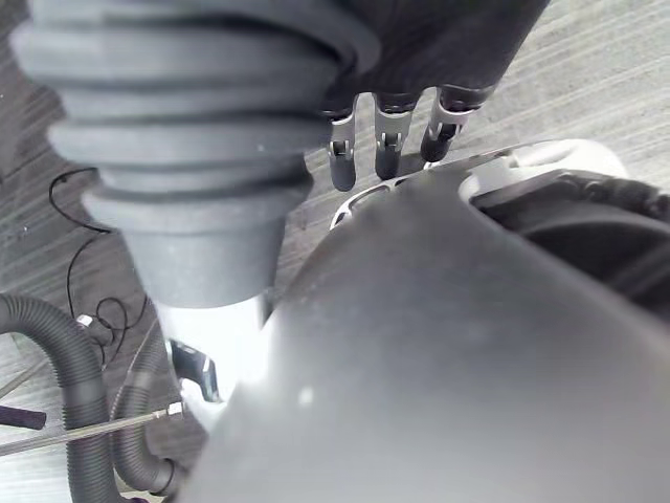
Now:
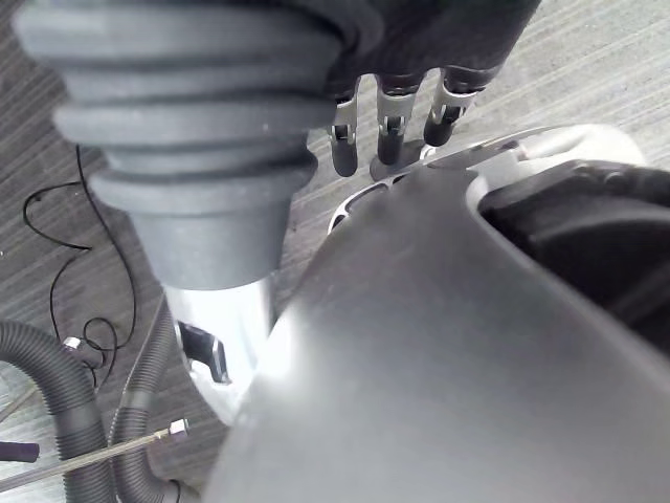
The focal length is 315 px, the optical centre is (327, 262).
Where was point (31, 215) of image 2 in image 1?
[56, 195]
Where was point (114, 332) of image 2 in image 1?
[125, 313]
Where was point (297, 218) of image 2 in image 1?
[308, 218]
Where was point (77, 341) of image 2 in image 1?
[90, 319]
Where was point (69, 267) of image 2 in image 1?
[88, 247]
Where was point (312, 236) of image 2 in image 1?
[319, 236]
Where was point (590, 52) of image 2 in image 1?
[610, 76]
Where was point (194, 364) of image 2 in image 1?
moved
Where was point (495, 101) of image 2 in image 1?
[509, 118]
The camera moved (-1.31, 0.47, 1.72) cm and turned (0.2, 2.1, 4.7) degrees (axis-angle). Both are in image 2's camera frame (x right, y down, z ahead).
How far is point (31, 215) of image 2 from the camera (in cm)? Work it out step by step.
In image 1: (56, 195)
Lens distortion: small
Without the rotation = (56, 195) rotated by (-0.2, -2.1, -4.7) degrees = (31, 218)
Disparity in y = 218 - 215 = 3 px, too small to triangulate
Depth by eye ~ 76.6 cm
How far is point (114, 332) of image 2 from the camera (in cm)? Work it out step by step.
In image 1: (125, 313)
Lens distortion: small
Without the rotation = (125, 313) rotated by (-0.2, -2.1, -4.7) degrees = (113, 333)
Disparity in x = 113 - 114 = -1 px, too small to triangulate
Depth by eye ~ 79.5 cm
